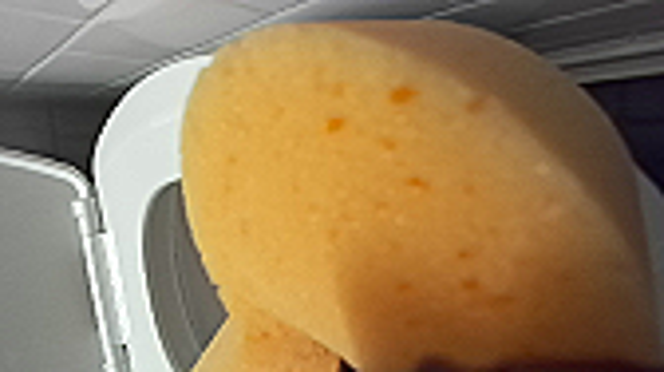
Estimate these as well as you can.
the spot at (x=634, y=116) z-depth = 399mm
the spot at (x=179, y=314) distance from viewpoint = 383mm
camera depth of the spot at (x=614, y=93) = 411mm
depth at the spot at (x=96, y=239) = 381mm
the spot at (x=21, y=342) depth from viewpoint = 362mm
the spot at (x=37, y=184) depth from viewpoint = 377mm
